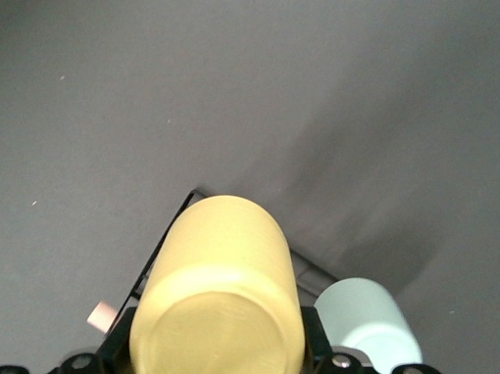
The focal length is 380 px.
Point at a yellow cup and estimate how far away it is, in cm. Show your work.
Position in the image: (218, 332)
Opposite edges: (136, 312), (299, 312)
Span in the image = 299 - 136 = 163 px
True span ~ 5.5 cm
Distance = focal length * true span / span in the image = 380 * 5.5 / 163 = 12.8 cm
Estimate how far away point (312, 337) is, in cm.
13.1
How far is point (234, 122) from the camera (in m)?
0.38
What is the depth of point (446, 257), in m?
0.41
